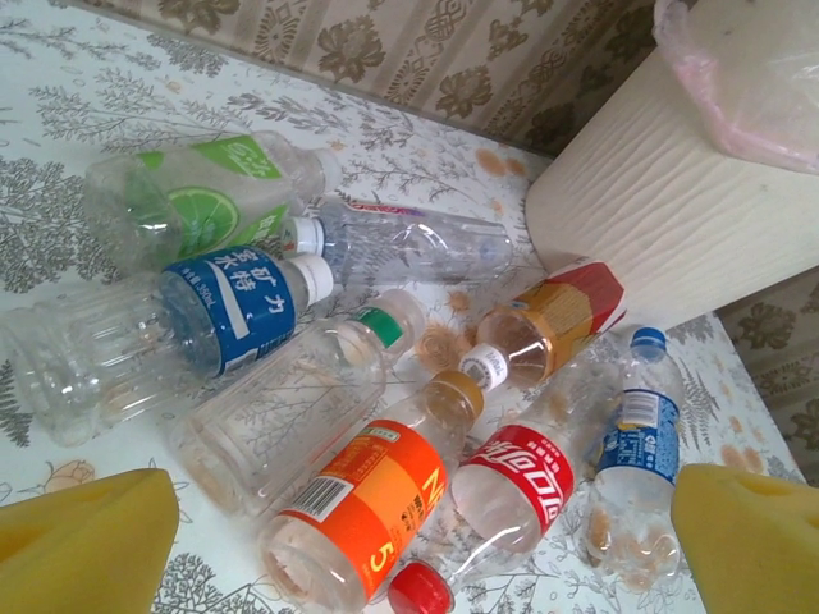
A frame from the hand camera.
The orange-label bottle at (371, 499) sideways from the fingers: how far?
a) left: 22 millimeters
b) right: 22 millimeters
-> a
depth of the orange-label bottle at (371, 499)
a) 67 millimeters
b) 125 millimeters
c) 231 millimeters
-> c
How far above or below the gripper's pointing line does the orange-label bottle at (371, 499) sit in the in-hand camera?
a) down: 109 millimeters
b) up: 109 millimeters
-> a
